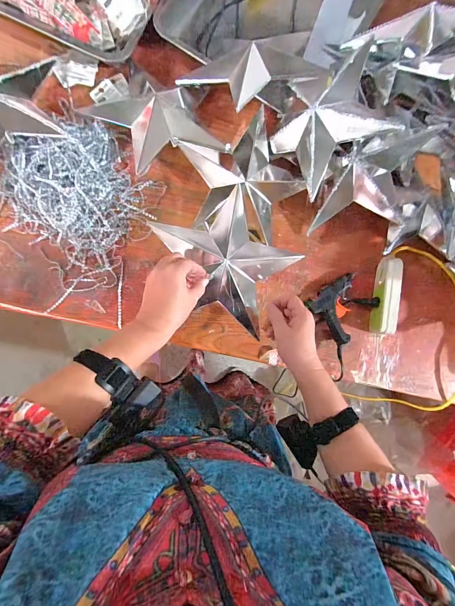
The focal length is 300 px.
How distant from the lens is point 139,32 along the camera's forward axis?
549 mm

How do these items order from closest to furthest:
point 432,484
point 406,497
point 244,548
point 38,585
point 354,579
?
point 38,585 < point 354,579 < point 244,548 < point 406,497 < point 432,484

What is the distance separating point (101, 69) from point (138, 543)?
0.726m

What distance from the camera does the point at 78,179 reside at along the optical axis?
0.512 metres

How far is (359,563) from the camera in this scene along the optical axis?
0.578 feet

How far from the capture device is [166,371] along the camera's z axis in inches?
47.23

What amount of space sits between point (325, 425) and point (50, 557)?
316 mm

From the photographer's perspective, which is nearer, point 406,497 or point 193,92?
point 406,497

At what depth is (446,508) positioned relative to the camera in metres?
1.307

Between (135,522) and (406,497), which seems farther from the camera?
(406,497)

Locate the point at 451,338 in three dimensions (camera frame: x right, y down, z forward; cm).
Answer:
(46.8, 7.6, 61.2)

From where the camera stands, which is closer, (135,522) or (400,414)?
(135,522)

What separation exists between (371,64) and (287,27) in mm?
198

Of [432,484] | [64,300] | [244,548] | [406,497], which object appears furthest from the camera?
[432,484]

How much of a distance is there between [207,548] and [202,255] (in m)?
0.395

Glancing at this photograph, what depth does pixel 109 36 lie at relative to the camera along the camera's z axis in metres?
0.566

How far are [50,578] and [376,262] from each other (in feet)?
2.042

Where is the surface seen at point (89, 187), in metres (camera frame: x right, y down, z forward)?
(-0.233, -0.195, 0.520)

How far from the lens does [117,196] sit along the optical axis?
0.546 meters

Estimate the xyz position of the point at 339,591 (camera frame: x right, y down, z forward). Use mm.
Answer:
(66, 172, 168)

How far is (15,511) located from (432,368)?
0.693 m

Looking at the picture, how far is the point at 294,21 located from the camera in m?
0.644

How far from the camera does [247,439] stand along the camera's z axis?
400 mm
